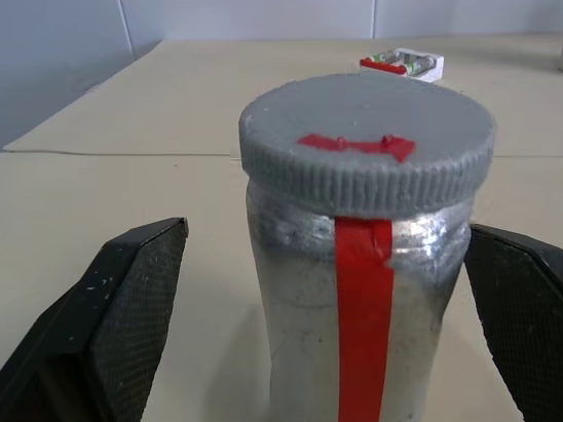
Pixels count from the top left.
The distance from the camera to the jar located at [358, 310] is 6.8 cm.
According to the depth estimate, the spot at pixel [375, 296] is 6.7 cm from the camera.
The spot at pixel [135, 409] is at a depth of 7.0 cm.
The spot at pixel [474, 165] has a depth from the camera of 6.1 cm.
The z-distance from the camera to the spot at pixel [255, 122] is 7.0 cm.
